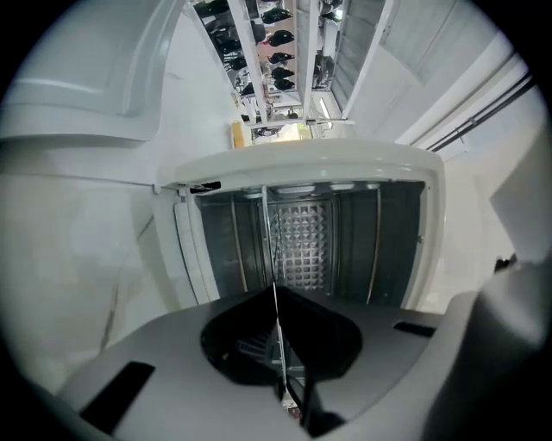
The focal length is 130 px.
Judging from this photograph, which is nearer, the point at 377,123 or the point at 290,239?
the point at 290,239

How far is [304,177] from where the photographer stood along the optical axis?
0.296 ft

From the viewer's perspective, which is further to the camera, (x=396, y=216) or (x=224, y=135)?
(x=224, y=135)

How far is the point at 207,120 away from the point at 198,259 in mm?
212

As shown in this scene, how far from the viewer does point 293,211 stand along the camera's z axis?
13.12 inches

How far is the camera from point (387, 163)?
0.248 feet

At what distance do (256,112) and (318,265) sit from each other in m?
2.67

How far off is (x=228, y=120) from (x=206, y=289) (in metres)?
0.34

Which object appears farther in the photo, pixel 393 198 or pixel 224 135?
pixel 224 135

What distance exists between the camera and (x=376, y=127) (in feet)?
5.58

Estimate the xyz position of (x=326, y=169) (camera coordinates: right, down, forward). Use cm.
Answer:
(3.6, -3.7, 8.4)

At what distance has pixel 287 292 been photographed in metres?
0.09

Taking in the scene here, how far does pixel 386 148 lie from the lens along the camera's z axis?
73mm

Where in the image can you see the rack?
(276, 302)

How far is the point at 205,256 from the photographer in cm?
11.0

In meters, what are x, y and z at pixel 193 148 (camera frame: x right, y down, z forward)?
(-0.105, -0.096, 0.140)

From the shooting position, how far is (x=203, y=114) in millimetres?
152
